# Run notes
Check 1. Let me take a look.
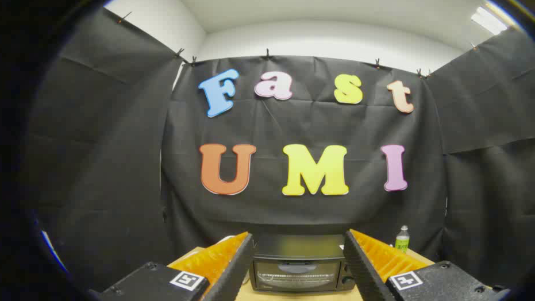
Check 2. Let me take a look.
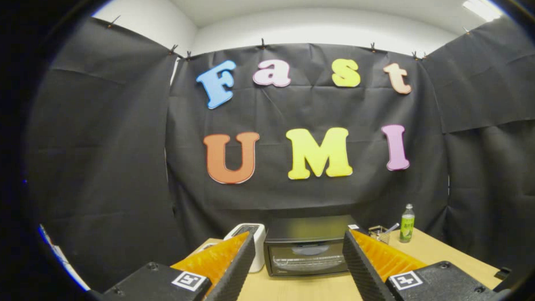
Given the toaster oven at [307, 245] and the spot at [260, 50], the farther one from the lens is the spot at [260, 50].
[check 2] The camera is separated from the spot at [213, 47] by 132 cm.
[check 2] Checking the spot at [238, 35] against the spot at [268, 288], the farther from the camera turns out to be the spot at [238, 35].
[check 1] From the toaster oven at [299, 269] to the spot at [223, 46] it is 187 cm.
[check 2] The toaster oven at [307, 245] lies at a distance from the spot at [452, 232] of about 106 cm.
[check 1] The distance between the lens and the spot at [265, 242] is 56 cm.
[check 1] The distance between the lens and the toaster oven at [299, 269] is 40 cm.
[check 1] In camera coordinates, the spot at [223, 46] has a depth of 145 cm.
